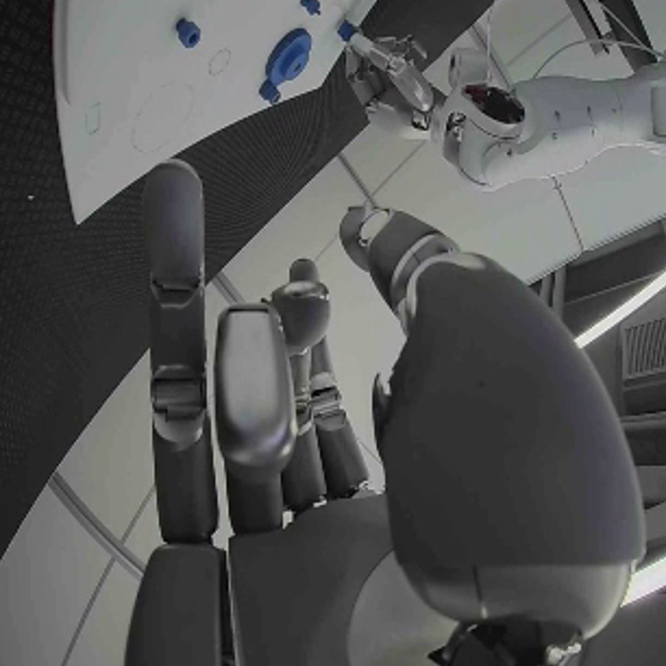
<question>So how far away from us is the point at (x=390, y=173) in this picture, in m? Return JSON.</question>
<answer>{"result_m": 0.977}</answer>
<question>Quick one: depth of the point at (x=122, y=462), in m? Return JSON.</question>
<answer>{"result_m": 0.748}</answer>
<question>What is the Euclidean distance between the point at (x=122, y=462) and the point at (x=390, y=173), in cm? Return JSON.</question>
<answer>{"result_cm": 115.7}</answer>
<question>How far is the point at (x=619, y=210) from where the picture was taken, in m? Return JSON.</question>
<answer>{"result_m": 0.671}</answer>
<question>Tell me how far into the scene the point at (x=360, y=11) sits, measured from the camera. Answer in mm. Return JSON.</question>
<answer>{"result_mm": 269}</answer>
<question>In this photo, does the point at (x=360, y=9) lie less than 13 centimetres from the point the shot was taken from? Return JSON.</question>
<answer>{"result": false}</answer>
